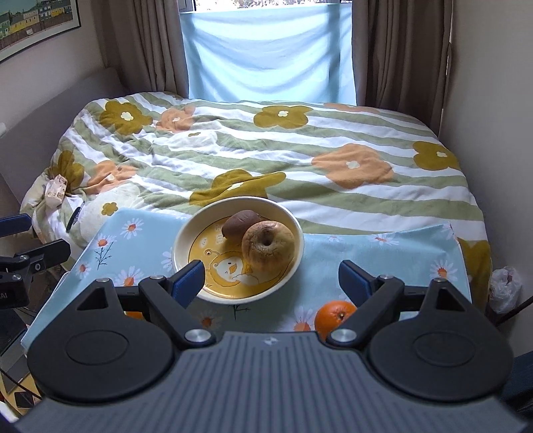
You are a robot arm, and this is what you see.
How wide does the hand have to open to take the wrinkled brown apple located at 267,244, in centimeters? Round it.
~7 centimeters.
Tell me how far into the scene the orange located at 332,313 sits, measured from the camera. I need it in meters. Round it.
~0.27 meters.
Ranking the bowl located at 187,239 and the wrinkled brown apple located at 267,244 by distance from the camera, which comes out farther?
The bowl.
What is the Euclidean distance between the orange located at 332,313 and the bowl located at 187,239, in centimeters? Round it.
~26 centimeters.
